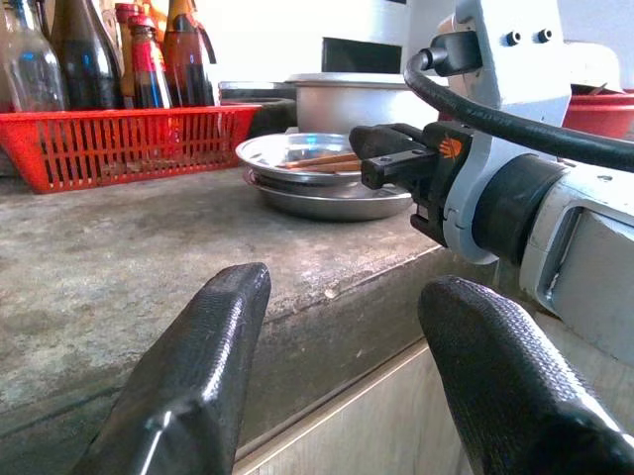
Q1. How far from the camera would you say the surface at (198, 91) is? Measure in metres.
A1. Around 0.505 m.

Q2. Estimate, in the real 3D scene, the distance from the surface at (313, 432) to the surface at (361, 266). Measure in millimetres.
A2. Around 111 mm.

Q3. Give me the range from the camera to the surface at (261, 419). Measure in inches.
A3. Around 8.6 in.

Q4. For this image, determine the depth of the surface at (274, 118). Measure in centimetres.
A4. Around 65.8 cm.

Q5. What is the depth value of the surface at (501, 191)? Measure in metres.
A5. Around 0.162 m.

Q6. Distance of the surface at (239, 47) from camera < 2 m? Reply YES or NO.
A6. YES.

